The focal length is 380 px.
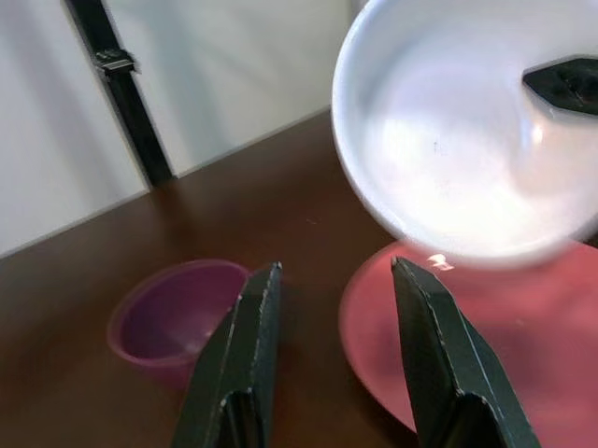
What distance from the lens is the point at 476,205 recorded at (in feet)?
0.613

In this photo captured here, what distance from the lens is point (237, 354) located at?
2.86 inches

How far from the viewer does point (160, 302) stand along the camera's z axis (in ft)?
0.953

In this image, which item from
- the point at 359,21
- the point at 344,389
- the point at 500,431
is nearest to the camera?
the point at 500,431

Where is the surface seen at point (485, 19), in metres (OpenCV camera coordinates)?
(0.099, -0.110, 0.206)

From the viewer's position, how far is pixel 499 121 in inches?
7.79

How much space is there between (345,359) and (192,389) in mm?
216

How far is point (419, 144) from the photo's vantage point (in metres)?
0.198

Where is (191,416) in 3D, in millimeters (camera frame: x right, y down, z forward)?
(-19, 33, 64)

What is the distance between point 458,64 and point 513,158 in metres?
0.056

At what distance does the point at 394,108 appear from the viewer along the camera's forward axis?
199 millimetres

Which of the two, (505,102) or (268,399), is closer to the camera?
(268,399)

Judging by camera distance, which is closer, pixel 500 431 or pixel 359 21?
pixel 500 431

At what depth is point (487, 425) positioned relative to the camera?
64mm

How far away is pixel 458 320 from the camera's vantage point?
78 mm

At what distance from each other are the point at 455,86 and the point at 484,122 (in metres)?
0.024

